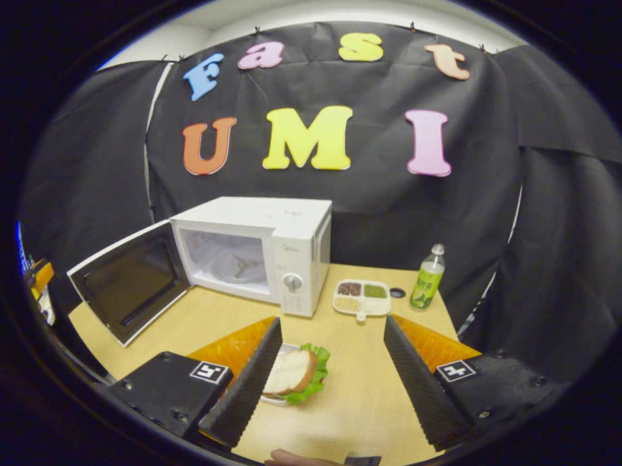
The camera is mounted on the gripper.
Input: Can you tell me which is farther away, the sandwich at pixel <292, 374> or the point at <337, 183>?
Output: point at <337, 183>
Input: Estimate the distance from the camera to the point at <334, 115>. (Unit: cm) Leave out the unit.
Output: 68.5
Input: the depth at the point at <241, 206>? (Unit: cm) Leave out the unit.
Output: 63.4
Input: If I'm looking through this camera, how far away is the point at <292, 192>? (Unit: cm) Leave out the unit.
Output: 82.5
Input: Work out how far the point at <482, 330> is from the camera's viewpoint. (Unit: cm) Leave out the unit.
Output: 59.2
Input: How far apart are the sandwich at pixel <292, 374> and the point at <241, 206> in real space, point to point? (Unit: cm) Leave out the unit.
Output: 55.5
